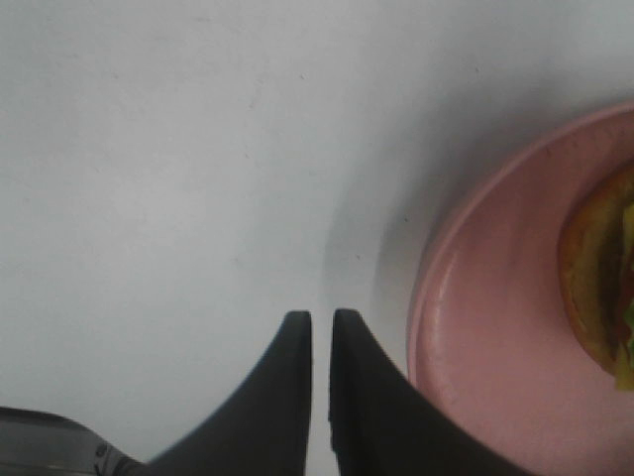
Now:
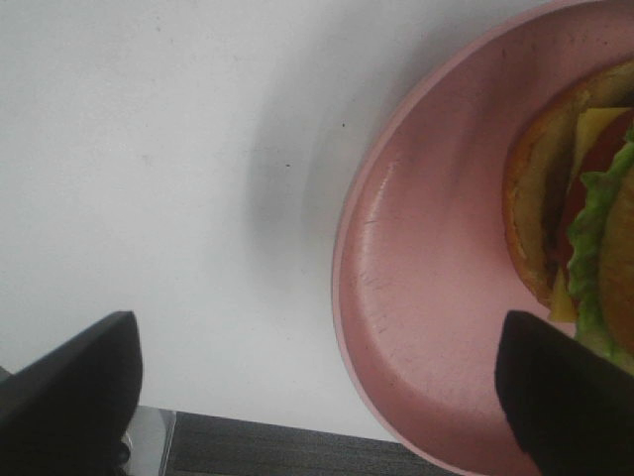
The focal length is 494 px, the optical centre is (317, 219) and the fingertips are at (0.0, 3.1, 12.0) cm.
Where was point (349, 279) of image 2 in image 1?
[421, 355]
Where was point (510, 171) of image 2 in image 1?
[564, 252]
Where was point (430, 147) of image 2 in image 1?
[488, 235]
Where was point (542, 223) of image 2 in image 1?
[599, 300]
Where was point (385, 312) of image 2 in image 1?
[456, 384]
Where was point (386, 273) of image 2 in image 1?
[456, 350]
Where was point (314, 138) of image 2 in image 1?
[380, 232]
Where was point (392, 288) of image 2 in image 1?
[461, 361]
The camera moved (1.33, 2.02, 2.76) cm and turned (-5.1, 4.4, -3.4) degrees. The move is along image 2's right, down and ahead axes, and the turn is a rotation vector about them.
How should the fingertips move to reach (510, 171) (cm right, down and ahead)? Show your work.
In image 1: (564, 252)
Lens distortion: small
With the camera's turn undone = (564, 252) rotated by (5.1, -4.4, 3.4) degrees = (517, 221)
Shift in y = 221 - 171 = 50 px
Pixels from centre = 221 - 219 = 2 px
Depth = (focal length * move down - pixels from centre * move ahead) / shift = (494 * 2.02 - 2 * 2.76) / 50 = (997.88 - 5.52) / 50 = 992.36 / 50 = 19.8 cm
Right of the camera = (x - centre x) * depth / focal length = (510 - 317) * 19.8 / 494 = 7.7 cm
Down from the camera = (y - centre y) * depth / focal length = (171 - 219) * 19.8 / 494 = -1.9 cm
From the fingertips = (right, down, depth) - fingertips = (7.7, -1.9, 19.8) - (0.0, 3.1, 12.0) = (7.7, -5.0, 7.8) cm
Between the fingers? no
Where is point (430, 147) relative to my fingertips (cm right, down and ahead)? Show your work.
In image 1: (488, 235)
Lens distortion: small
With the camera's turn undone = (488, 235) rotated by (5.1, -4.4, 3.4) degrees = (447, 200)
Shift in y = 200 - 147 = 53 px
Pixels from centre = 200 - 219 = -19 px
Depth = (focal length * move down - pixels from centre * move ahead) / shift = (494 * 2.02 - (-19) * 2.76) / 53 = (997.88 - (-52.44)) / 53 = 1050.32 / 53 = 19.8 cm
Right of the camera = (x - centre x) * depth / focal length = (430 - 317) * 19.8 / 494 = 4.5 cm
Down from the camera = (y - centre y) * depth / focal length = (147 - 219) * 19.8 / 494 = -2.9 cm
From the fingertips = (right, down, depth) - fingertips = (4.5, -2.9, 19.8) - (0.0, 3.1, 12.0) = (4.5, -6.0, 7.8) cm
Between the fingers? no
